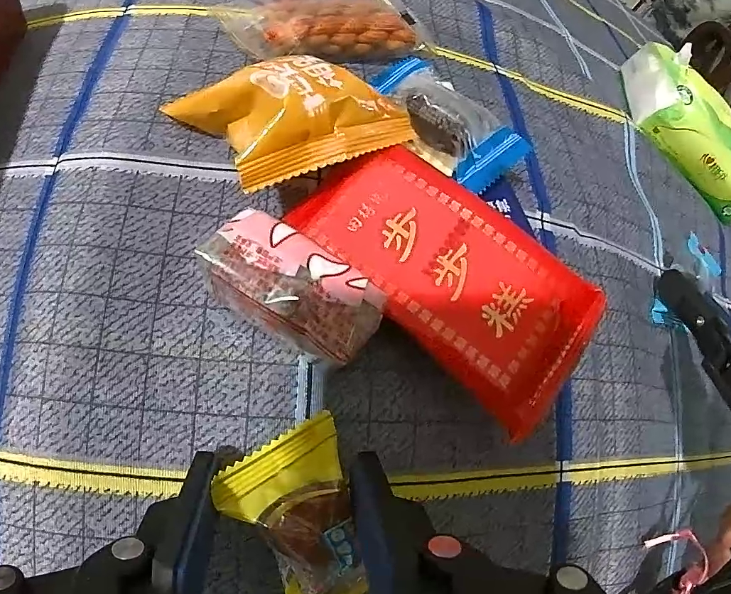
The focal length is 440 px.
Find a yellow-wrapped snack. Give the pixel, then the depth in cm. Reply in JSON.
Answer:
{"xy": [289, 497], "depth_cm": 10.3}

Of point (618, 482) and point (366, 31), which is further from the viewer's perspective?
point (366, 31)

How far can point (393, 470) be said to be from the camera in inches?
5.26

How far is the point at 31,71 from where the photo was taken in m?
0.142

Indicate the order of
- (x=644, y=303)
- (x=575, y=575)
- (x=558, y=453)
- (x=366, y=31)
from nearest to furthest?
(x=575, y=575) < (x=558, y=453) < (x=366, y=31) < (x=644, y=303)

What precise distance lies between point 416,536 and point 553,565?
0.348ft

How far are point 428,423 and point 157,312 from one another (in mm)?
96

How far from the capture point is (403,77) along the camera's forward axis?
6.15 inches

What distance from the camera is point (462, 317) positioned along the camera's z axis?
129 millimetres

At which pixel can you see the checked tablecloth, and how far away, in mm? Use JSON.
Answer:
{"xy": [90, 326], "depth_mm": 117}

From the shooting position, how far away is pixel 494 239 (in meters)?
0.135

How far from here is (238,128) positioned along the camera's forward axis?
141 mm

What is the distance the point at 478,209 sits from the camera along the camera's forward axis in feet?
0.456

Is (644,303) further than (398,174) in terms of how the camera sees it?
Yes

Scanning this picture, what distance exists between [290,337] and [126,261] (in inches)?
2.50

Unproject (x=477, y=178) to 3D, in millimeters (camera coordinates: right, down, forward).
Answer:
(41, -43, 152)

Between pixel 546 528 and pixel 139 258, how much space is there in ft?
0.589

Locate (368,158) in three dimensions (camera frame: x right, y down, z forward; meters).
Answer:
(0.002, -0.047, 0.143)

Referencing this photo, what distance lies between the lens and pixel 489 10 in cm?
26.1
